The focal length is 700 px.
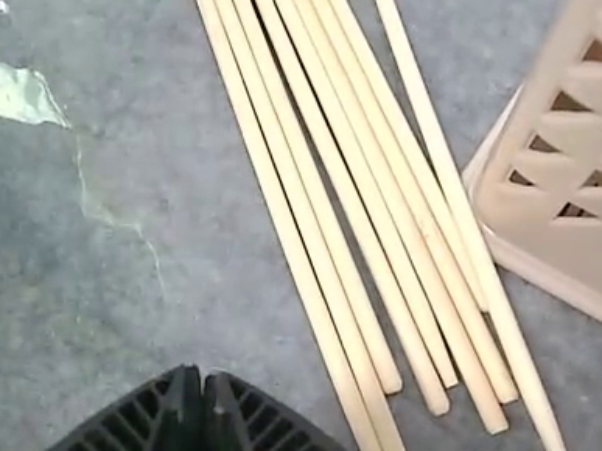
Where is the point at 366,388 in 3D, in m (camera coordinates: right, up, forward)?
(0.018, -0.045, 0.191)

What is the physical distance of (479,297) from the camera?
204 millimetres

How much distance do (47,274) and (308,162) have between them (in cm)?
8.7

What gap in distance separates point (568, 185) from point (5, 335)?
0.511 ft

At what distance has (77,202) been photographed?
21.7cm

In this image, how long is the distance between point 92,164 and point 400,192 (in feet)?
0.321

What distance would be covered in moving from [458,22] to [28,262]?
0.544 feet

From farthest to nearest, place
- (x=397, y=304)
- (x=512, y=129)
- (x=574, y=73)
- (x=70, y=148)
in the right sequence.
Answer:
(x=70, y=148), (x=397, y=304), (x=512, y=129), (x=574, y=73)

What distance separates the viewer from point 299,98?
234 mm

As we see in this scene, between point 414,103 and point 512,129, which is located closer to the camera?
point 512,129

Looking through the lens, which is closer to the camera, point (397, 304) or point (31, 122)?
point (397, 304)

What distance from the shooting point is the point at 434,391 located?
191 millimetres

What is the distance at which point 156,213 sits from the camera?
217 millimetres

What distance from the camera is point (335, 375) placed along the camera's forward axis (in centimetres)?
19.3

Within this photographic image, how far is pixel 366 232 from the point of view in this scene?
21.1 cm

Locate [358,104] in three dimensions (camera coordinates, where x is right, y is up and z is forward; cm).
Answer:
(1.8, 3.9, 23.2)

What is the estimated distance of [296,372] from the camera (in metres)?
0.196

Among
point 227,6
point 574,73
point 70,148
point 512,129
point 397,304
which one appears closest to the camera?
point 574,73

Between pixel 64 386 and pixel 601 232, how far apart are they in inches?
5.79

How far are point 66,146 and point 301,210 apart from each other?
80mm

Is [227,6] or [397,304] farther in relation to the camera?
[227,6]

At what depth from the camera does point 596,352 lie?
7.98 inches

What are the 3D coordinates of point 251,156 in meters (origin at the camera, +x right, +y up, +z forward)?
(-0.016, 0.022, 0.224)
